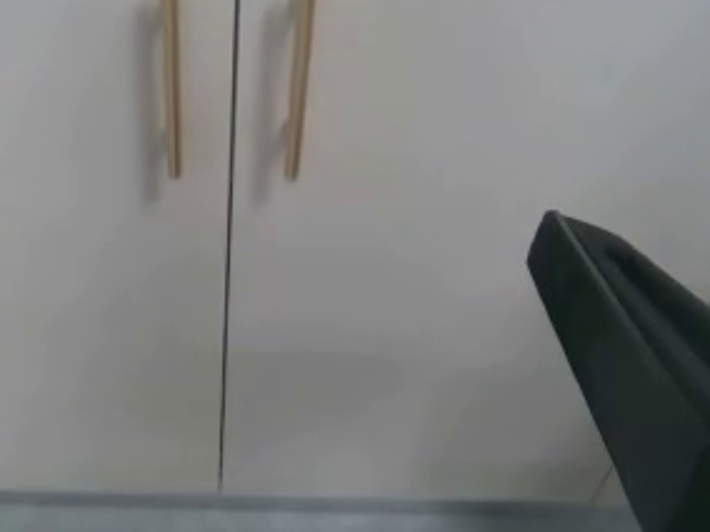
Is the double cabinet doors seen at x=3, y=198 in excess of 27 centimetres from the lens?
yes
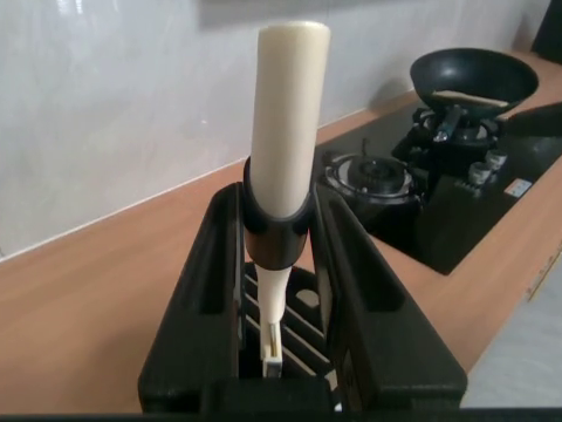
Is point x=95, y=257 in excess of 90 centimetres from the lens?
no
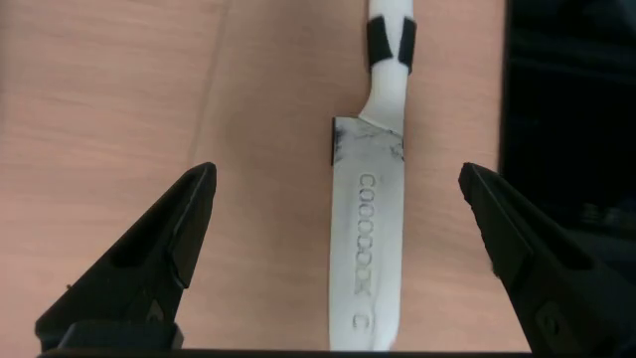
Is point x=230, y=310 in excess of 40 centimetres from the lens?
no
